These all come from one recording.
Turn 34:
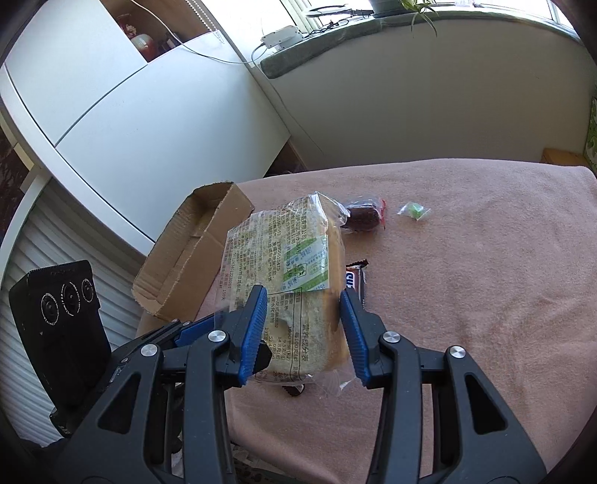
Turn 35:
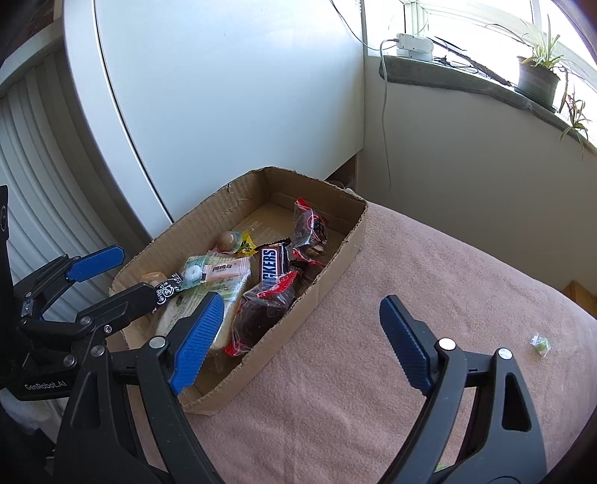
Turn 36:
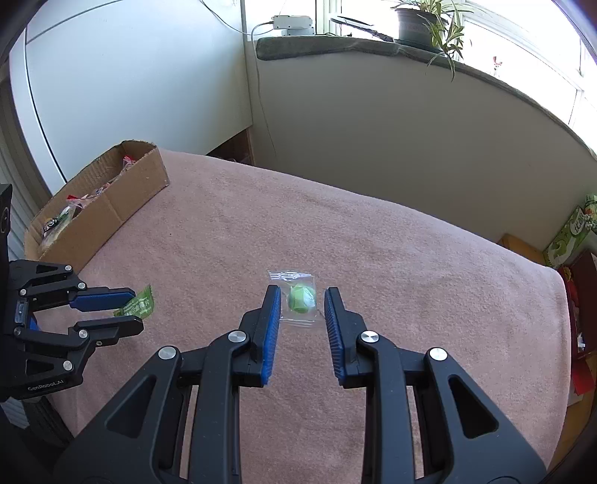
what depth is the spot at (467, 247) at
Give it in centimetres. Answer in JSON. {"value_cm": 20.0}
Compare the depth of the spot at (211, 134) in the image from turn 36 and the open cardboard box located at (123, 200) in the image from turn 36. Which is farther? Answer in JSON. {"value": "spot at (211, 134) in the image from turn 36"}
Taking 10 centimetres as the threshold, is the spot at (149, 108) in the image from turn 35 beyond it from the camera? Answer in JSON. {"value": true}
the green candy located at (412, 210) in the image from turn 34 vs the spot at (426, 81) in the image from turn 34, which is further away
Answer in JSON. {"value": "spot at (426, 81) in the image from turn 34"}
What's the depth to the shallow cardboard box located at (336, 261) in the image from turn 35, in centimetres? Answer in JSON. {"value_cm": 18.9}
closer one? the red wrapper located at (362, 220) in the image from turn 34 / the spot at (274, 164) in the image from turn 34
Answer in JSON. {"value": "red wrapper located at (362, 220) in the image from turn 34"}
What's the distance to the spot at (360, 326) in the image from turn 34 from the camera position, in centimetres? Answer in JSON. {"value_cm": 8.4}
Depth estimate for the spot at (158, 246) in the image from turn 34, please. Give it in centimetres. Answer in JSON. {"value_cm": 40.6}
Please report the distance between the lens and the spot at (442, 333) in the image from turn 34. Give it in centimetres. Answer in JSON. {"value_cm": 16.1}
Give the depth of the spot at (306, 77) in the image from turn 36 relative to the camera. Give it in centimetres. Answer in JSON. {"value_cm": 53.9}
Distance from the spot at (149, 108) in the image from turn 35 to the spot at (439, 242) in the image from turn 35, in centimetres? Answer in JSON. {"value_cm": 39.3}
